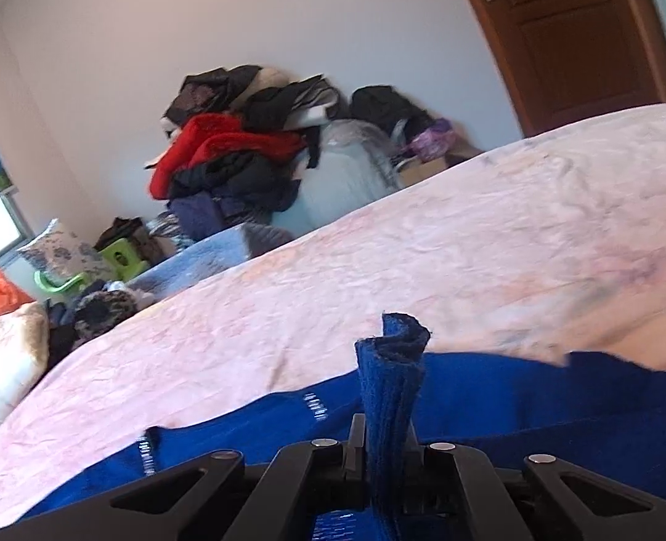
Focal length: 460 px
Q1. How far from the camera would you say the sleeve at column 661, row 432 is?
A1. Close to 14.7 centimetres.

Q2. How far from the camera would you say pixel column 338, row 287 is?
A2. Close to 44.9 centimetres.

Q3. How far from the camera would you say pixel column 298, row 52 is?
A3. Close to 217.6 centimetres.

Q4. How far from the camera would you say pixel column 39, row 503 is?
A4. Close to 33.6 centimetres.

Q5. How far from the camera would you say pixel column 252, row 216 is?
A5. Close to 180.8 centimetres.

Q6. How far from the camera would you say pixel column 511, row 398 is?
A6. Close to 21.2 centimetres.

